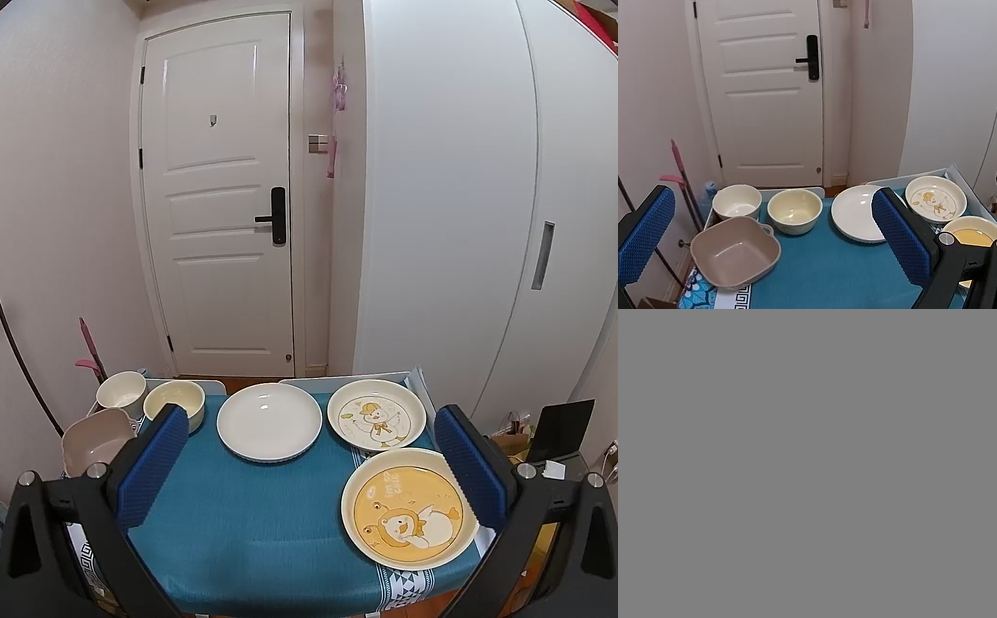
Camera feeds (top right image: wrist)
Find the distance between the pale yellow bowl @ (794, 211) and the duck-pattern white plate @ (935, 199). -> roughly 35.7cm
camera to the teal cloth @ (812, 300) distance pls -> roughly 33.4cm
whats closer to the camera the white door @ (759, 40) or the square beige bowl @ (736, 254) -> the square beige bowl
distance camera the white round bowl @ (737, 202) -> roughly 50.7cm
